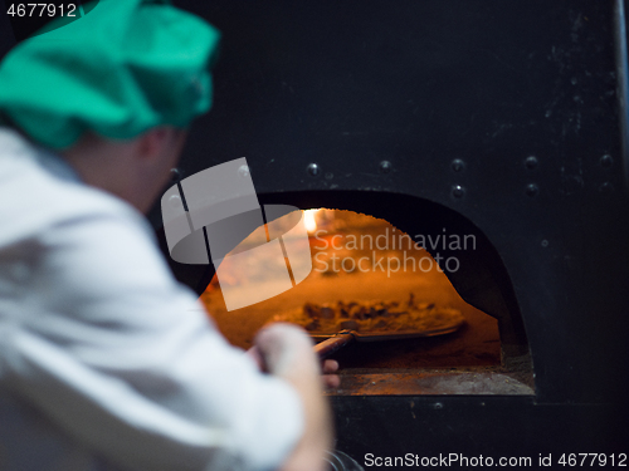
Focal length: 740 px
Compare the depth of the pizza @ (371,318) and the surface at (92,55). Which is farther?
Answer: the pizza @ (371,318)
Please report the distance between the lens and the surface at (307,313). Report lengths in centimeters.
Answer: 127.5 cm
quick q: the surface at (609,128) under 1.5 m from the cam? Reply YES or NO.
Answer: YES
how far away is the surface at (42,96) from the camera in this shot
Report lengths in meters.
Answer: 0.477 m
